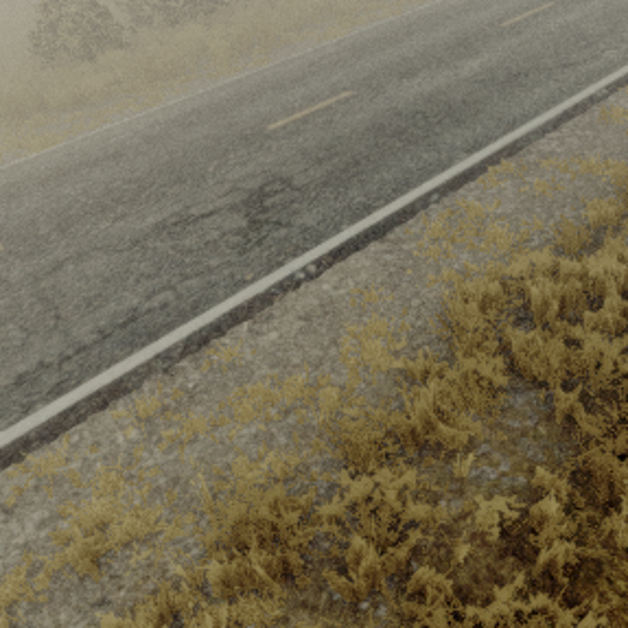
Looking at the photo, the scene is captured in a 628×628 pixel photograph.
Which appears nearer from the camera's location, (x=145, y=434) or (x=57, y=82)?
(x=145, y=434)

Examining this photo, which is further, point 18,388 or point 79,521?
point 18,388

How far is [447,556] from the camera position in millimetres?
4744

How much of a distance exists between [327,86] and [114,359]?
23.9ft

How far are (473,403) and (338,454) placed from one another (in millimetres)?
1202

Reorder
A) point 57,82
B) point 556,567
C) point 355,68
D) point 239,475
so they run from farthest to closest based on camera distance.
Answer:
point 57,82, point 355,68, point 239,475, point 556,567

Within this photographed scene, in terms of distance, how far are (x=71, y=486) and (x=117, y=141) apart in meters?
7.81

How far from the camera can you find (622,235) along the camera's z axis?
6858 millimetres

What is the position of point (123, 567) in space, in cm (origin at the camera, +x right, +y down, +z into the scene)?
(-125, 174, 539)

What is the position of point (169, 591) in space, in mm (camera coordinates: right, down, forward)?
(-860, 1759, 4923)

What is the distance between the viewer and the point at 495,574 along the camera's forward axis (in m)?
4.60

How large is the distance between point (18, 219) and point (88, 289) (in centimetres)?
274

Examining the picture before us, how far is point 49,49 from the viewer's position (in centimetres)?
1837

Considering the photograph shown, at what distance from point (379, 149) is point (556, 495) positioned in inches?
242

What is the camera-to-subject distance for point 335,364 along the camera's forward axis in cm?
657

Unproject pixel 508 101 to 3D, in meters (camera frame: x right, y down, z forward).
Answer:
(3.04, -3.30, 10.28)

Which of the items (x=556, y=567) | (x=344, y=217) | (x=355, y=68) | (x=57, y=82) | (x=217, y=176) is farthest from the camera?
(x=57, y=82)

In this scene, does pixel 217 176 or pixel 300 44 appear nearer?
pixel 217 176

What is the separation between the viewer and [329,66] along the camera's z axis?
13.6 m

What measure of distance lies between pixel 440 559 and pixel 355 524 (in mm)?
671

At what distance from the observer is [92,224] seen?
9.73 metres

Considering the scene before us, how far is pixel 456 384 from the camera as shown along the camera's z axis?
5737 mm

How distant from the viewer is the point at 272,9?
2013 centimetres
